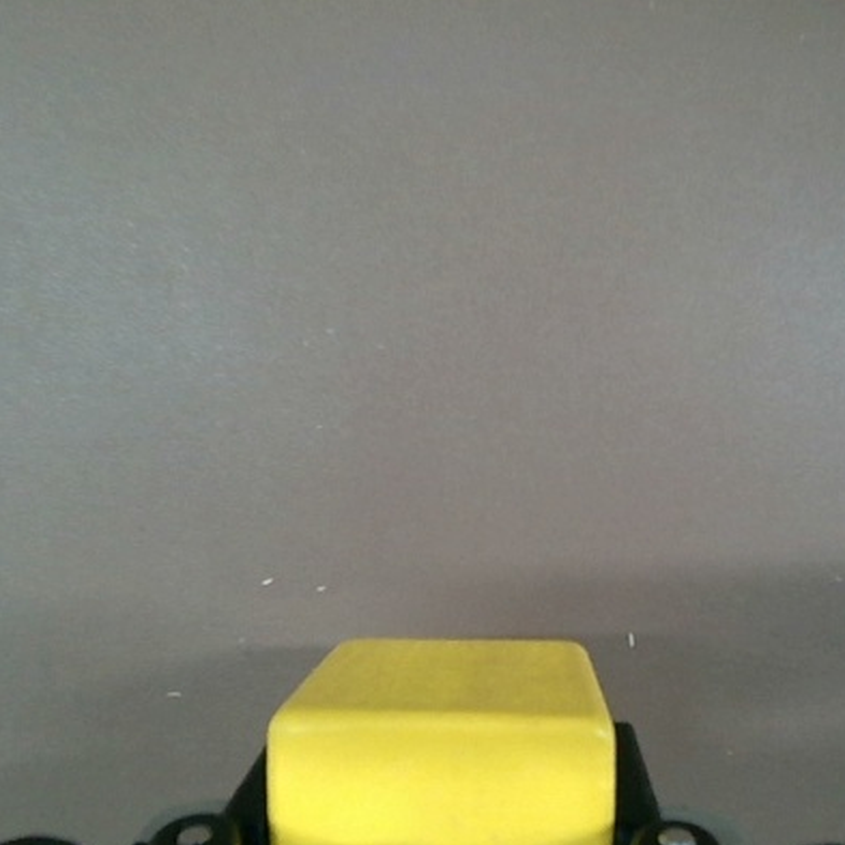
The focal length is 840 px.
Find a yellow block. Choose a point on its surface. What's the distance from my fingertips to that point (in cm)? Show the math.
Where the fingertips would meet: pixel (462, 768), depth ≈ 16.4 cm
Yellow block: pixel (441, 768), depth ≈ 11.7 cm
Forward = object depth - fingertip depth = 11.7 - 16.4 = -4.7 cm
Right of the fingertips ≈ 0.0 cm
Down from the fingertips ≈ -1.7 cm
Straight-line distance = √(forward² + right² + down²) = √((-4.7)² + 0.0² + (-1.7)²) = 5.0 cm
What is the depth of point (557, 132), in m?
0.20
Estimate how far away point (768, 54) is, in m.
0.21
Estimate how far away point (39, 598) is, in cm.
19.8
